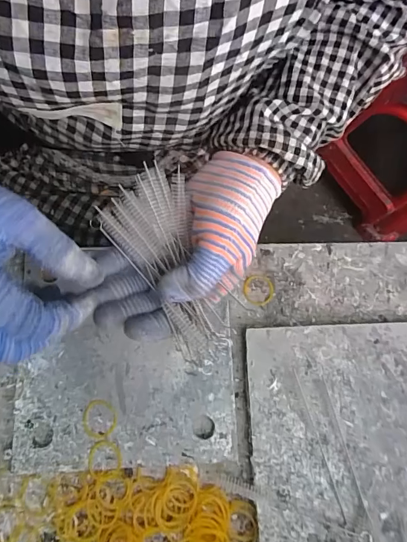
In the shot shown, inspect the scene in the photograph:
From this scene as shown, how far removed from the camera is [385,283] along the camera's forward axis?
1.356ft

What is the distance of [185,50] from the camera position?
0.199 metres

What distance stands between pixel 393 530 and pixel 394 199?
773 millimetres

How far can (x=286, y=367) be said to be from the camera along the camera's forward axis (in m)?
0.379

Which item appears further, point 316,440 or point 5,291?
point 316,440

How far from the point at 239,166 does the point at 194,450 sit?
24.8 cm

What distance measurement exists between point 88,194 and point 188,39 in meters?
0.279

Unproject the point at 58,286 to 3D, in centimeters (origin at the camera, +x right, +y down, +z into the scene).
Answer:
(-10.6, 1.0, 28.4)

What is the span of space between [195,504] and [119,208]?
0.845 ft

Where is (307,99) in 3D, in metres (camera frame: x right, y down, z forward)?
(0.079, -0.132, 0.289)

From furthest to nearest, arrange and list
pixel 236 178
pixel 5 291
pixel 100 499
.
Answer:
pixel 100 499, pixel 236 178, pixel 5 291

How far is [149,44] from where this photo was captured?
192 millimetres

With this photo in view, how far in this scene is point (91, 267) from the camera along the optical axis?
0.247 meters

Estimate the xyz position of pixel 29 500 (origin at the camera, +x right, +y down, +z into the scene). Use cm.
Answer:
(-14.8, 18.9, 35.2)

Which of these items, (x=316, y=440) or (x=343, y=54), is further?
(x=316, y=440)

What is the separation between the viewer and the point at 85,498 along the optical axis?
35.5cm

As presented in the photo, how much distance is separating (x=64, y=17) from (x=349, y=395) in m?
0.371

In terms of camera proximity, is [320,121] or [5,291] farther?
[320,121]

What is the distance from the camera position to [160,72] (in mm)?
211

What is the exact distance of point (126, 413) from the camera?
0.364 m

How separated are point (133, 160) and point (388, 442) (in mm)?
353

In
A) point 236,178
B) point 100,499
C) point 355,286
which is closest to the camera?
point 236,178

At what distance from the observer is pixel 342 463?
1.229 feet
